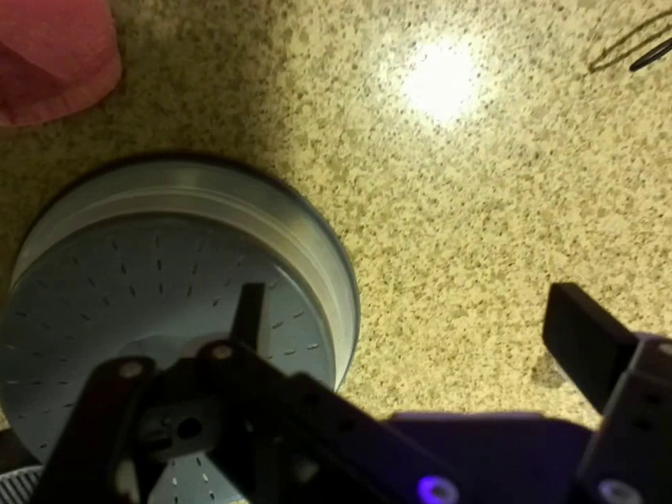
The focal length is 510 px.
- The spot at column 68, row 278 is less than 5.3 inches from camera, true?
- no
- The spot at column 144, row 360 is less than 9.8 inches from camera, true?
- yes
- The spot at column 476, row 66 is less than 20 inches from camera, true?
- yes
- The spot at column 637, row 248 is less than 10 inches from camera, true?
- no
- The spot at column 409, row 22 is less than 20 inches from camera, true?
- yes
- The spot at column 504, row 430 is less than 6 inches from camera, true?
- yes
